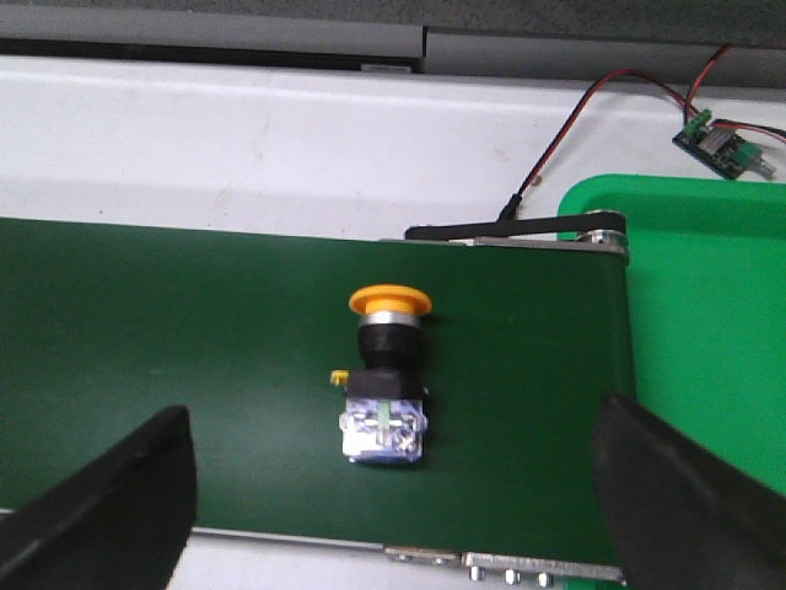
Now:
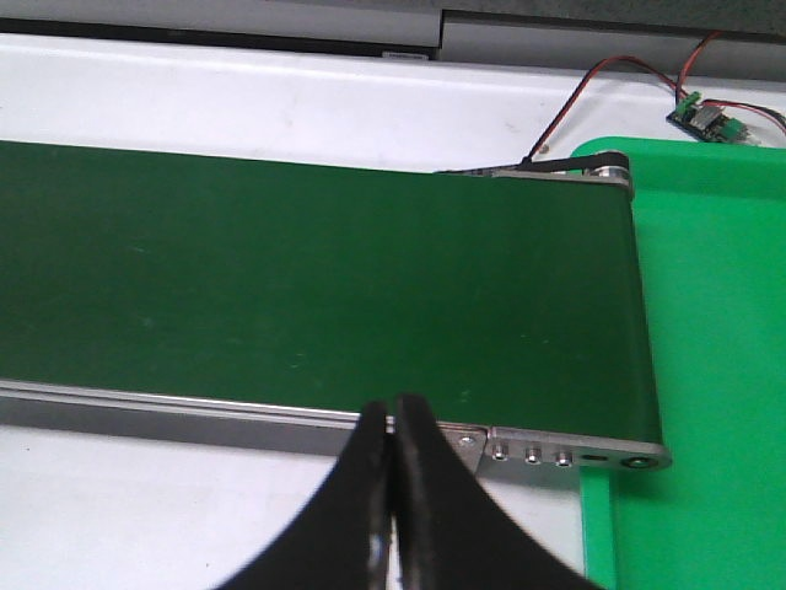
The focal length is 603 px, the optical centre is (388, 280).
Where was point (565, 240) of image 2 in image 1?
[552, 322]
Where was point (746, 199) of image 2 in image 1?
[757, 239]
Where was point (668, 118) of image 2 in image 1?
[675, 140]
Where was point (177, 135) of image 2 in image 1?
[137, 173]
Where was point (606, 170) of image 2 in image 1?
[599, 234]
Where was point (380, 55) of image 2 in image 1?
[358, 69]
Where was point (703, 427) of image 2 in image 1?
hidden
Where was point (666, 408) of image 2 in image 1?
hidden
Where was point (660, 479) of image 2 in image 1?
hidden
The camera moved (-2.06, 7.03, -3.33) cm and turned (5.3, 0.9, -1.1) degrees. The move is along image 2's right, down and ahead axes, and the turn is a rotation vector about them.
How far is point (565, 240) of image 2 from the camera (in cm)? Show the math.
Match in image 1: (552, 322)
Lens distortion: small
Without the rotation = (552, 322) rotated by (-5.3, -0.9, 1.1) degrees = (542, 381)
Disparity in y = 381 - 240 = 141 px
Pixels from centre = 381 - 280 = 101 px
Depth = (focal length * move down - pixels from centre * move ahead) / disparity = (603 * 7.03 - 101 * (-3.33)) / 141 = (4239.09 - (-336.33)) / 141 = 4575.42 / 141 = 32.4 cm
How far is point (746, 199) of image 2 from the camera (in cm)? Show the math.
Match in image 1: (757, 239)
Lens distortion: small
Without the rotation = (757, 239) rotated by (-5.3, -0.9, 1.1) degrees = (744, 302)
Disparity in y = 302 - 199 = 103 px
Pixels from centre = 302 - 280 = 22 px
Depth = (focal length * move down - pixels from centre * move ahead) / disparity = (603 * 7.03 - 22 * (-3.33)) / 103 = (4239.09 - (-73.26)) / 103 = 4312.35 / 103 = 41.9 cm
